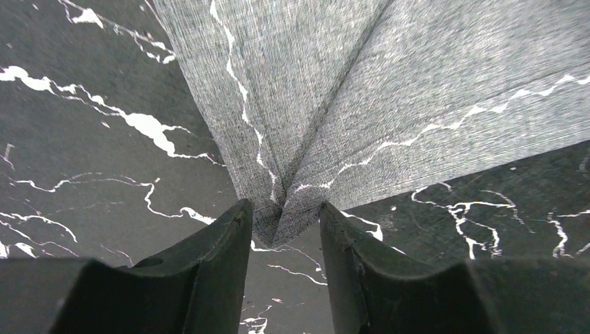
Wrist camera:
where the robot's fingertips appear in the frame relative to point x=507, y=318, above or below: above
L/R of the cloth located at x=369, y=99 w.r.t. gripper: right
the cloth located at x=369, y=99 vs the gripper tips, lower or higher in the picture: higher
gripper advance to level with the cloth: 0.031 m
